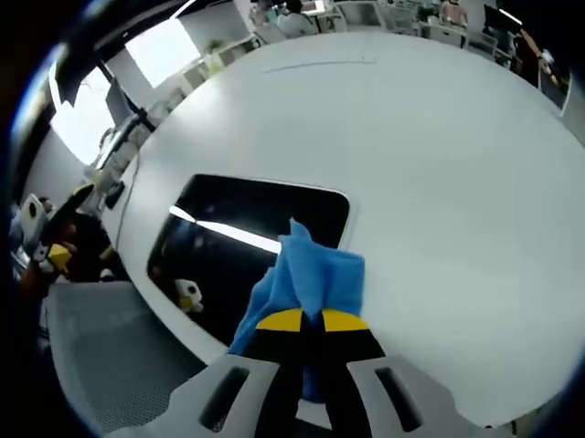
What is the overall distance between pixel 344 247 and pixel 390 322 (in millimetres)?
67

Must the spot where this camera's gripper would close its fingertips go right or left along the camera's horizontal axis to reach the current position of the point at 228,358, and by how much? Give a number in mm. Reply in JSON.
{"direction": "left", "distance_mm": 39}

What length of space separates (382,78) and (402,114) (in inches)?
5.45

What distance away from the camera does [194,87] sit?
2.62m

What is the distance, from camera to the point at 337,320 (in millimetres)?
89

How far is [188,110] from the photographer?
17.53 inches

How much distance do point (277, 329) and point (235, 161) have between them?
0.21m

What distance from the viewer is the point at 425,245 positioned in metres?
0.13

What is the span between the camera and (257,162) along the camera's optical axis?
215mm

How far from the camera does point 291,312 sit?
0.10 m

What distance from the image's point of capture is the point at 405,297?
11.7 cm

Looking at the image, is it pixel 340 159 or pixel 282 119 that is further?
pixel 282 119

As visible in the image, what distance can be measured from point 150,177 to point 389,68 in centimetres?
55.8

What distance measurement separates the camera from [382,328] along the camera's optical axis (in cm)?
11.2

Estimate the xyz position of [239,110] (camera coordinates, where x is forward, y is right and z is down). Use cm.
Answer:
(30.6, -11.7, -21.3)

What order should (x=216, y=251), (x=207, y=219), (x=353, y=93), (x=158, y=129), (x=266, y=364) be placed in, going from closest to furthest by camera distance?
(x=266, y=364) < (x=216, y=251) < (x=207, y=219) < (x=353, y=93) < (x=158, y=129)

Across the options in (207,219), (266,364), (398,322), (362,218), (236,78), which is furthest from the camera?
(236,78)

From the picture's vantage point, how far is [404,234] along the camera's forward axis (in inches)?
5.33

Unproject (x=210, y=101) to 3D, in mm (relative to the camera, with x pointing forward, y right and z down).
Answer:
(406, -249, -333)

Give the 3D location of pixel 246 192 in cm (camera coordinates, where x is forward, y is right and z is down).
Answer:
(19.3, -5.8, -3.2)

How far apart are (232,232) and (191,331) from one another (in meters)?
0.11

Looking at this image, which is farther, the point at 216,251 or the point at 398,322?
the point at 216,251

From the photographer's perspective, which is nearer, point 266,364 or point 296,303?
point 266,364

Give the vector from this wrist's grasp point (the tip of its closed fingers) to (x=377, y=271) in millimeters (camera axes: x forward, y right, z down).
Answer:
(2, 43, -20)

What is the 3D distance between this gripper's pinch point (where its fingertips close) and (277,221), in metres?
0.08

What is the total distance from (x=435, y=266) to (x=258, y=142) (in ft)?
0.79

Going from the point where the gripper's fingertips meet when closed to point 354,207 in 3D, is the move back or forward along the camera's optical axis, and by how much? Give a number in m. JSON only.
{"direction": "forward", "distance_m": 0.029}
